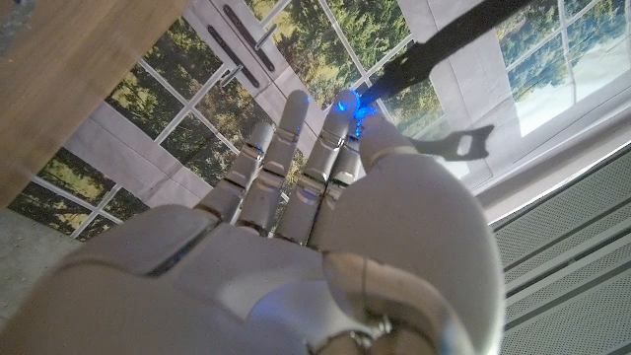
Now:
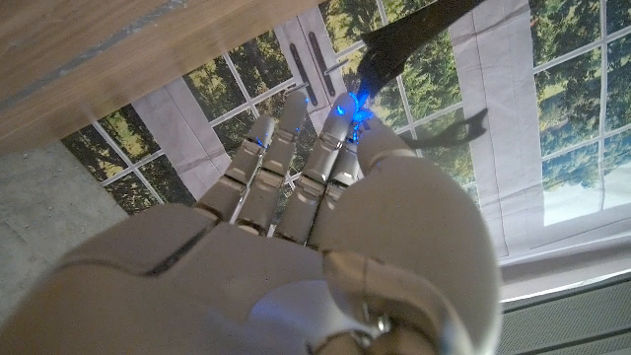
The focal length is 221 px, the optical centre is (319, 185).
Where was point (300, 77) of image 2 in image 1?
[231, 61]
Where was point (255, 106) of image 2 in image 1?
[196, 107]
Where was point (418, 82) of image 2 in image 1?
[359, 26]
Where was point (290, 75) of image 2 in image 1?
[219, 62]
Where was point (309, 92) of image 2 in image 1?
[246, 74]
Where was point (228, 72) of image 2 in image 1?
[152, 80]
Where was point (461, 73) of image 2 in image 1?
[403, 1]
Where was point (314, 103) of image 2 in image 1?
[255, 84]
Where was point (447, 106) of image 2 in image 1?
[396, 44]
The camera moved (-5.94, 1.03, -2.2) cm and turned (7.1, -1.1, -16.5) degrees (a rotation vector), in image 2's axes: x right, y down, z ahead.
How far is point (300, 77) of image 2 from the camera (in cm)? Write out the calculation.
Match in image 1: (231, 61)
Lens distortion: small, but non-square pixels can throw off triangulation
Depth by eye ≈ 48.8 cm
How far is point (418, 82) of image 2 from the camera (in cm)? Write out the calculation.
Match in image 1: (359, 26)
Lens distortion: small, but non-square pixels can throw off triangulation
Depth by eye ≈ 48.6 cm
